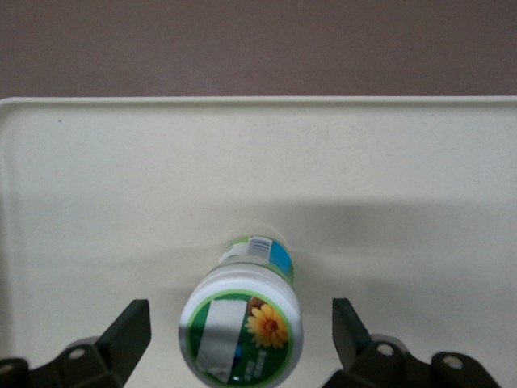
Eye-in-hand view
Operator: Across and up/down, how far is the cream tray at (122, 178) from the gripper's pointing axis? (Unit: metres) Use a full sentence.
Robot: Aligning the claw with the cream tray at (122, 178) in the gripper's frame takes 0.087 metres left and 0.056 metres up.
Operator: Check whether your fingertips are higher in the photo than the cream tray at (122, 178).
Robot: No.
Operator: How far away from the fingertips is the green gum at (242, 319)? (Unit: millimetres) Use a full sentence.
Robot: From the fingertips, the distance to the green gum at (242, 319) comes to 24 millimetres.
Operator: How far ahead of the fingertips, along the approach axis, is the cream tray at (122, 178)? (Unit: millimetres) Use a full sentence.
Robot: In the pointing direction, the distance still to close between the jaws and the cream tray at (122, 178) is 66 millimetres.
